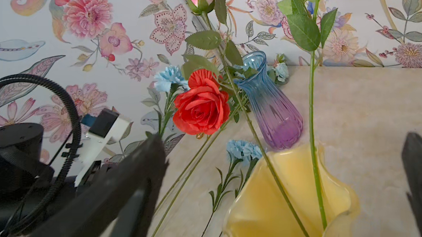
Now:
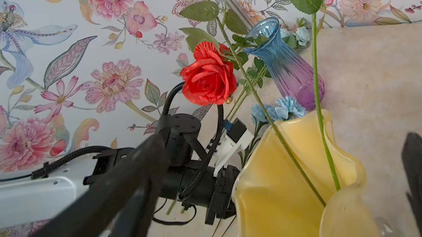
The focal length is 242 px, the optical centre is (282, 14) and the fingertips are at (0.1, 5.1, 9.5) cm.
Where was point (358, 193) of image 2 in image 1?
[351, 221]
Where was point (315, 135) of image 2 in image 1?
[306, 167]
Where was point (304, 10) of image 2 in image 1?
[305, 47]
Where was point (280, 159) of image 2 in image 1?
[270, 192]
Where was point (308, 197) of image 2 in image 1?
[294, 231]
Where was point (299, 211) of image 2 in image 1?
out of view
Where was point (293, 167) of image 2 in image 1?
[281, 200]
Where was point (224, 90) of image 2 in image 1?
[217, 119]
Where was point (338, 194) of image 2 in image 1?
[335, 220]
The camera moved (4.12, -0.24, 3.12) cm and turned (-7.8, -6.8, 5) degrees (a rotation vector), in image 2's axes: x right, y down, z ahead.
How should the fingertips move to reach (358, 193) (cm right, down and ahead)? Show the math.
Match in image 1: (351, 221)
Lens distortion: small
Without the rotation = (351, 221) rotated by (7.8, 6.8, -5) degrees = (390, 170)
Disparity in x = 390 − 358 = 32 px
Pixels from centre = 390 − 282 = 108 px
Depth = (focal length × move right − pixels from centre × move ahead) / disparity = (242 × 4.12 − 108 × 3.12) / 32 = (997.04 − 336.96) / 32 = 660.08 / 32 = 20.6 cm
Right of the camera ≈ 6.4 cm
Down from the camera ≈ 14.3 cm
From the fingertips = (right, down, depth) − fingertips = (6.4, 14.3, 20.6) − (0.1, 5.1, 9.5) = (6.3, 9.2, 11.1) cm
Between the fingers? no
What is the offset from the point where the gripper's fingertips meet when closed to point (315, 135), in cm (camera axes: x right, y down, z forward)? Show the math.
Match in image 1: (306, 167)
Lens distortion: small
Without the rotation = (306, 167) rotated by (7.8, 6.8, -5) degrees = (344, 123)
Disparity in x = 344 − 315 = 29 px
Pixels from centre = 344 − 282 = 62 px
Depth = (focal length × move right − pixels from centre × move ahead) / disparity = (242 × 4.12 − 62 × 3.12) / 29 = (997.04 − 193.44) / 29 = 803.6 / 29 = 27.7 cm
Right of the camera ≈ 3.8 cm
Down from the camera ≈ 13.0 cm
From the fingertips = (right, down, depth) − fingertips = (3.8, 13.0, 27.7) − (0.1, 5.1, 9.5) = (3.7, 7.9, 18.2) cm
Between the fingers? no
